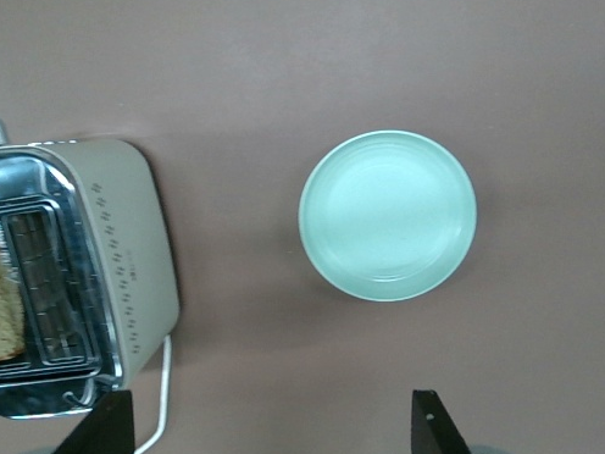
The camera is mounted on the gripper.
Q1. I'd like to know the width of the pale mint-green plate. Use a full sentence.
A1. The breadth of the pale mint-green plate is about 20.1cm.

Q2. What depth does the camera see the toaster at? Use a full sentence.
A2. The toaster lies at roughly 39.4cm from the camera.

